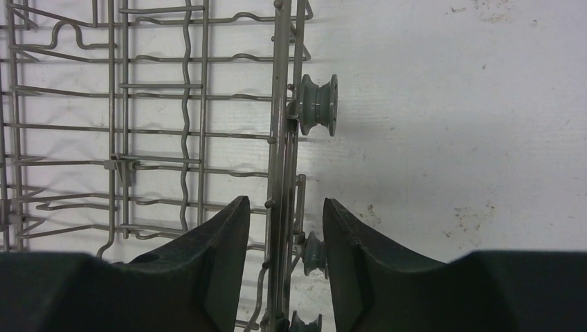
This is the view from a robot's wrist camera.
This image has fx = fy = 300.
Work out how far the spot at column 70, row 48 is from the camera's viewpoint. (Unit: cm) 25.7 cm
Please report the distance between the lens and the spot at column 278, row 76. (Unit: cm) 13.6 cm
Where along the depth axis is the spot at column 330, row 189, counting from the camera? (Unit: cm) 22.3 cm
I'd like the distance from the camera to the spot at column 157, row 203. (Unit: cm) 25.2 cm
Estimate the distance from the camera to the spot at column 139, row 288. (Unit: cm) 4.5 cm
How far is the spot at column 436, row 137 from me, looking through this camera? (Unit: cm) 20.7 cm
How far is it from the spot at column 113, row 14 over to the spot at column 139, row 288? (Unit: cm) 27.7 cm
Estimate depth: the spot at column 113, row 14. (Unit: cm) 24.6 cm
